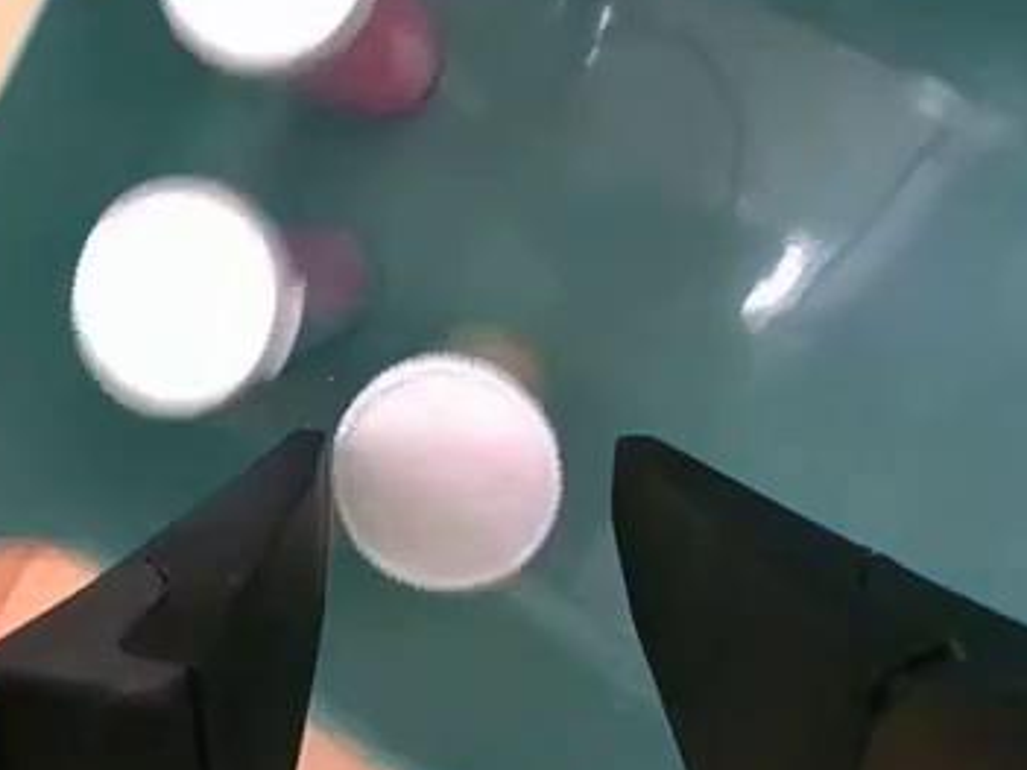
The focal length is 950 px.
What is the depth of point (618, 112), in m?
0.160
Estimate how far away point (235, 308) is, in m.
0.114
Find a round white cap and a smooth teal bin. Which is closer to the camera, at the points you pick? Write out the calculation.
Round white cap: pixel (449, 461), depth ≈ 10.3 cm
Smooth teal bin: pixel (852, 162), depth ≈ 15.4 cm
Comparison: 10.3 < 15.4
Answer: round white cap
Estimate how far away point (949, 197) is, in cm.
15.1
